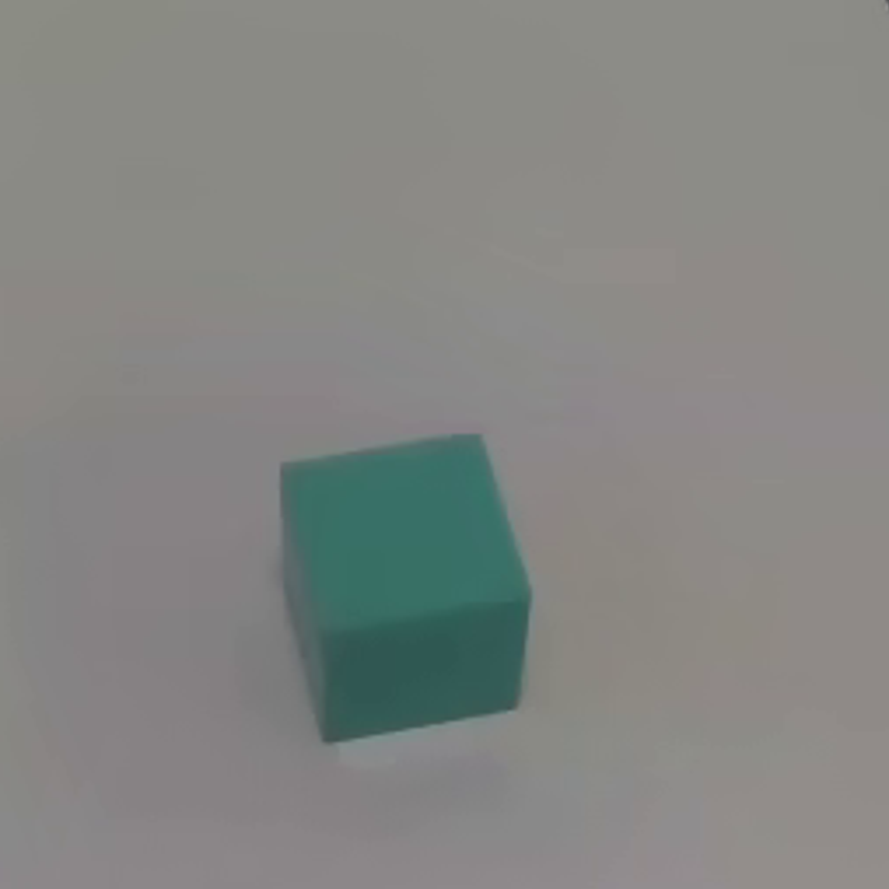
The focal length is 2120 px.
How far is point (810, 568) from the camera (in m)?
0.436
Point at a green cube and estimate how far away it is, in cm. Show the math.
Location: (407, 593)
Opposite edges: (382, 449), (432, 724)
Apparent size = sqrt((432 - 382)^2 + (724 - 449)^2) = 280 px
Actual size ≈ 5.4 cm
Distance = focal length * actual size / apparent size = 2120 * 5.4 / 280 = 40.9 cm
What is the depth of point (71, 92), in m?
0.516
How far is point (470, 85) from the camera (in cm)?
52.3
